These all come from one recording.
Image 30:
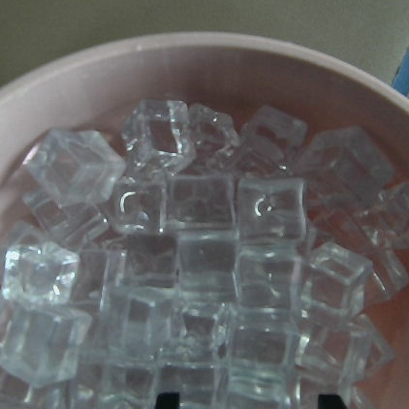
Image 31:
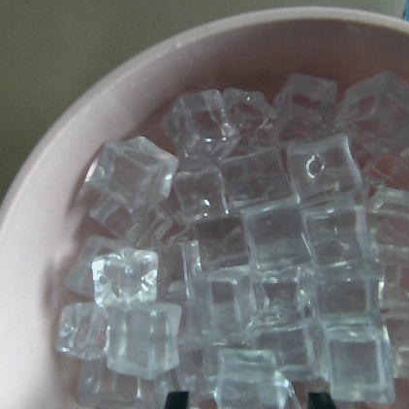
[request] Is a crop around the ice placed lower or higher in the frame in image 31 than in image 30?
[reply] lower
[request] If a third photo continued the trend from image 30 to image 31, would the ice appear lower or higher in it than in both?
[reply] lower
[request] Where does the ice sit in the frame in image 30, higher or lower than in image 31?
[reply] higher
